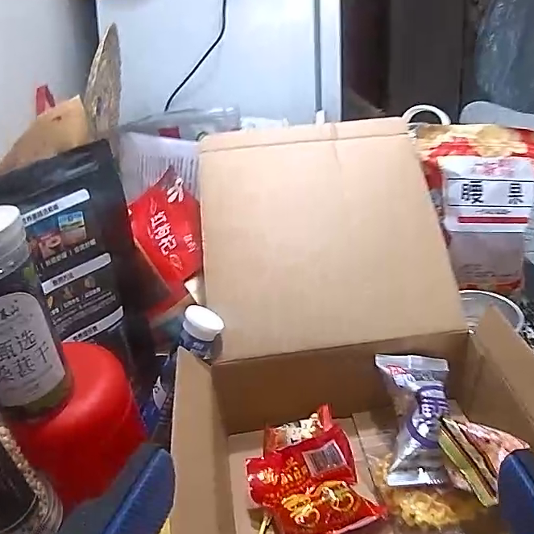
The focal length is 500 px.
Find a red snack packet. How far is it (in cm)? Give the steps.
Location: (314, 490)
Edges: (261, 507), (354, 461)
Span in pixels = sqrt((354 - 261)^2 + (507 - 461)^2) = 104 px
Physical span: about 8.2 cm
Depth = focal length * physical span / span in pixels = 500 * 8.2 / 104 = 39.4 cm
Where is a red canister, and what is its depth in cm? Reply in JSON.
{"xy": [84, 417], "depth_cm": 27.3}
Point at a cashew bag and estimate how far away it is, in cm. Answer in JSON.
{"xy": [483, 208], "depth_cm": 53.6}
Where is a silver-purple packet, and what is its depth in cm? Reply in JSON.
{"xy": [419, 417], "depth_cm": 37.7}
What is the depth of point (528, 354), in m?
0.361
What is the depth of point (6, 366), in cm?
22.8
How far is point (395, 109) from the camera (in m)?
3.659
